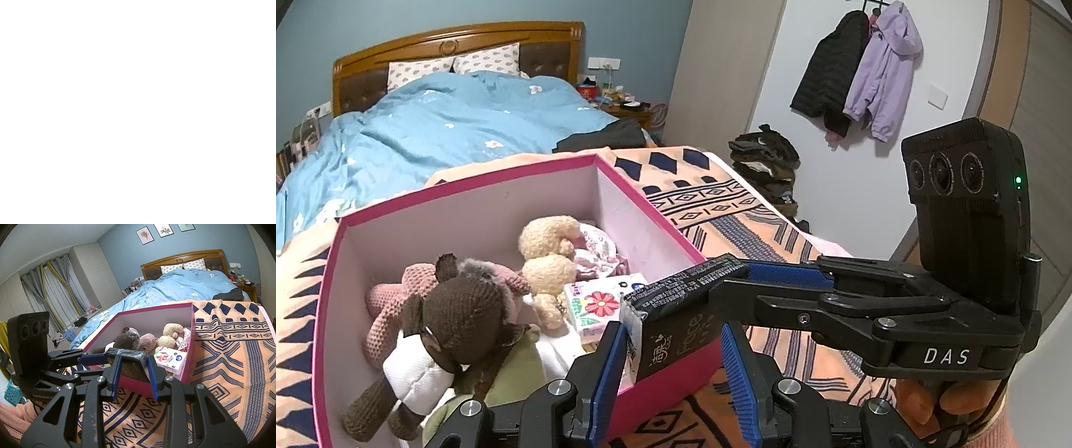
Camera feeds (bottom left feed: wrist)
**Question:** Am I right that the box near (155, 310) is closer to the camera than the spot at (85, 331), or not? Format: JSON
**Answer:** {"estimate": true}

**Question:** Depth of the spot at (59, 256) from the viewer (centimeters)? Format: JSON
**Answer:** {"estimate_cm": 163.8}

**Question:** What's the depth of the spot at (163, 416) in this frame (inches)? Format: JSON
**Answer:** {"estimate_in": 6.3}

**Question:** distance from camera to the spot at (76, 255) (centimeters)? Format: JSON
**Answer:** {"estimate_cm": 172.4}

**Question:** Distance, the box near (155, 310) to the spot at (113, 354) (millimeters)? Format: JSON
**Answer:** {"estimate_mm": 242}

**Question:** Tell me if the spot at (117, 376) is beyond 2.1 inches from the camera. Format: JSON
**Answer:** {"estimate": true}

